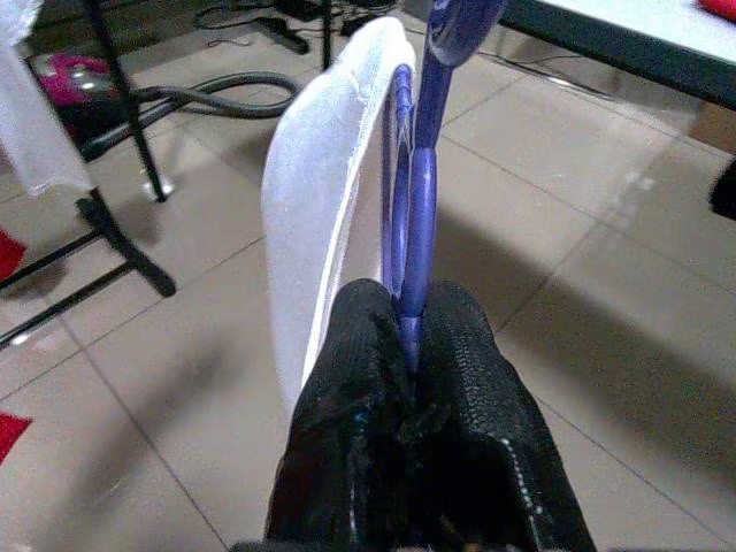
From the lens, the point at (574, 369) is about 37.4 in away.
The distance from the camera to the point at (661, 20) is 10.5 in.
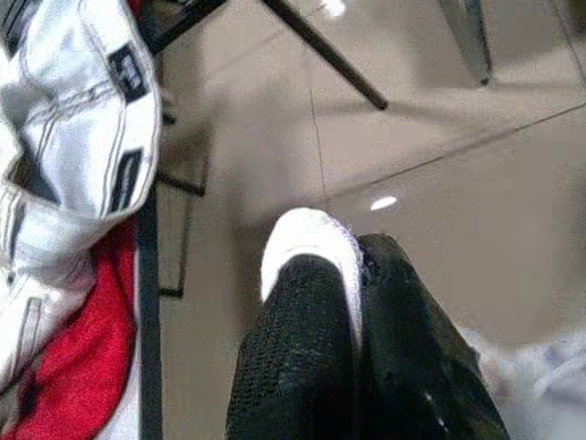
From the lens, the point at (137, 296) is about 11.3 in away.
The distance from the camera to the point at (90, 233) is 10.2 in.
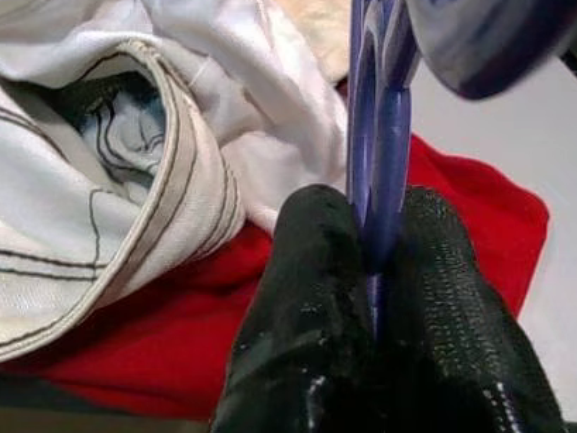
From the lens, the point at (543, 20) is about 1.8 in away.
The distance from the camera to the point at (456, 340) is 2.4 in.
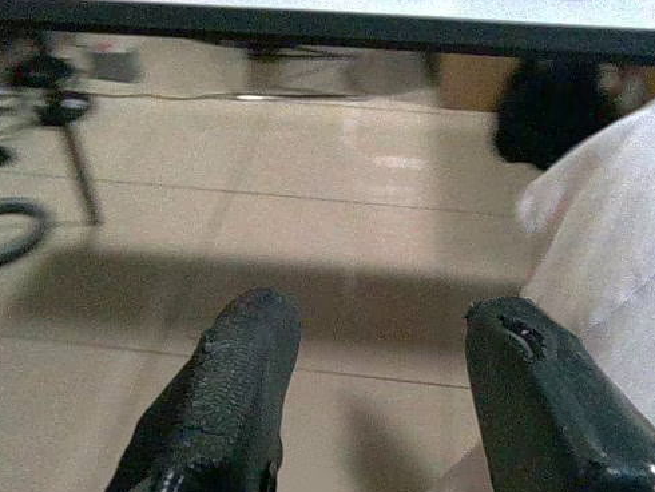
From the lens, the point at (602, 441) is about 2.3 in away.
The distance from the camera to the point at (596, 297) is 11.1 in.
